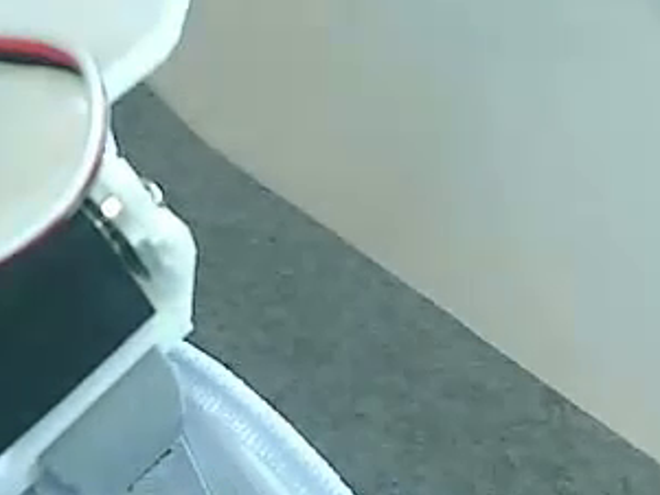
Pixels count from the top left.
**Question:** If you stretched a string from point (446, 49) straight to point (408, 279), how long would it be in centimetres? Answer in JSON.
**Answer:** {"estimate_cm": 14.2}

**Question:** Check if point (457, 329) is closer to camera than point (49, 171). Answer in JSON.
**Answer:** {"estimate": false}

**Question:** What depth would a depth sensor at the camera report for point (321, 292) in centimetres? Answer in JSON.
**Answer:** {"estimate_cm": 59.2}

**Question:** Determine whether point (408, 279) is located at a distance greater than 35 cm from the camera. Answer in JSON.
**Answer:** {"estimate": true}

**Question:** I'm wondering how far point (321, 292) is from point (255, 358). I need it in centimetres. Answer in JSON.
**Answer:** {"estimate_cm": 8.8}

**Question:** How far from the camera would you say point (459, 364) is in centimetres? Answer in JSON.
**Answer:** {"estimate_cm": 56.1}

